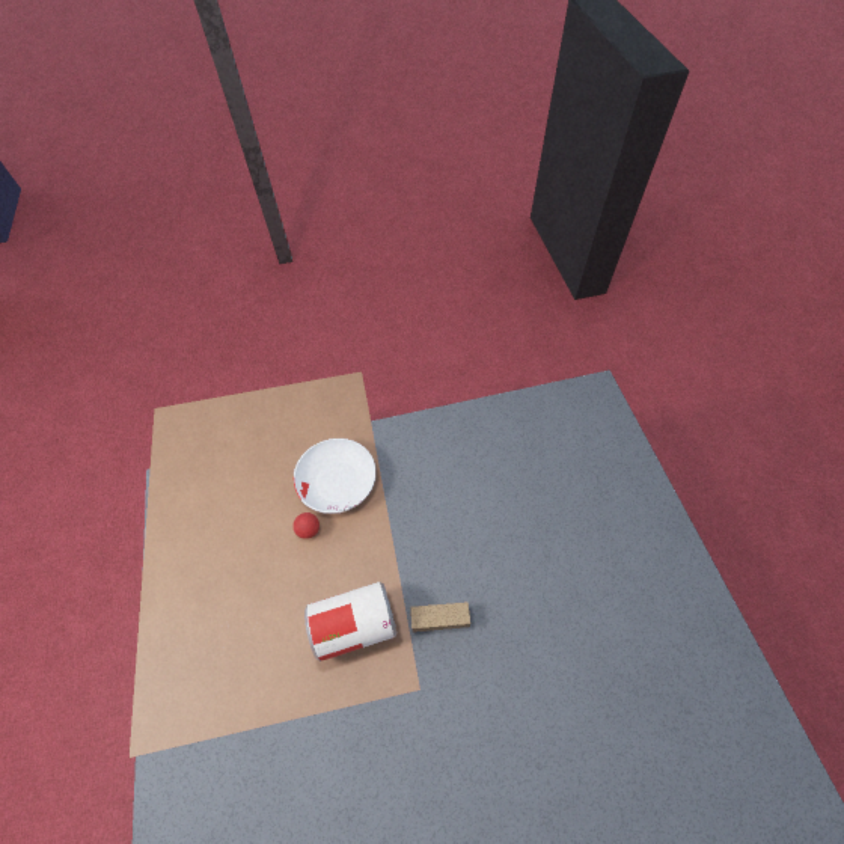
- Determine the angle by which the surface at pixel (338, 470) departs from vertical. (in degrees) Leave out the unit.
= 89
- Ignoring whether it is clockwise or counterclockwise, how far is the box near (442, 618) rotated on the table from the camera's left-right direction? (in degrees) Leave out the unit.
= 4
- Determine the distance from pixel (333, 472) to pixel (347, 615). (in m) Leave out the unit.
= 0.25
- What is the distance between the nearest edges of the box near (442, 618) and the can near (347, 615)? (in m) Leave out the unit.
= 0.02
